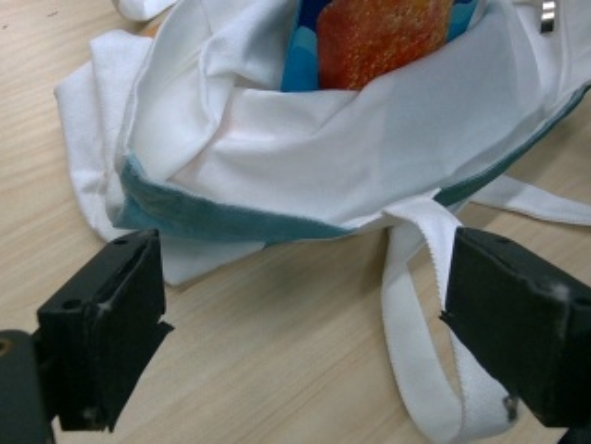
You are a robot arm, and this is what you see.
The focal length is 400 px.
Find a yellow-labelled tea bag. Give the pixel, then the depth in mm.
This photo doesn't show any yellow-labelled tea bag.

